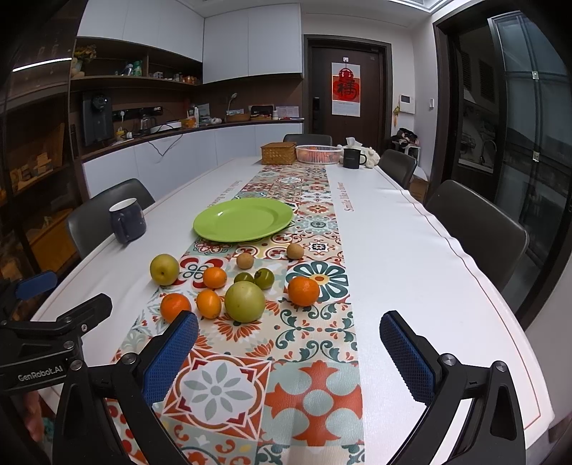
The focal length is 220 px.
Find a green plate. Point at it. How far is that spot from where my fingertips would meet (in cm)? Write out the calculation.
Where the fingertips would meet: at (291, 307), depth ~ 12.9 cm
Green plate: at (239, 220), depth ~ 48.9 cm
Forward = object depth - fingertip depth = 48.9 - 12.9 = 36.0 cm
Right of the fingertips ~ -11.4 cm
Down from the fingertips ~ -9.5 cm
Total distance = sqrt(forward**2 + right**2 + down**2) = sqrt(36.0**2 + (-11.4)**2 + (-9.5)**2) = 38.9 cm
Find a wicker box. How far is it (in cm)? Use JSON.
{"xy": [275, 152], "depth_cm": 103.0}
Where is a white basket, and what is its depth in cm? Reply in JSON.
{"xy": [306, 154], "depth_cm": 106.8}
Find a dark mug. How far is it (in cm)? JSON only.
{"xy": [128, 220], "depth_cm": 40.4}
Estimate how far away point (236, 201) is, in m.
0.553
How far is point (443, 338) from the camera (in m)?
0.213
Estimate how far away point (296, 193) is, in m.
0.661
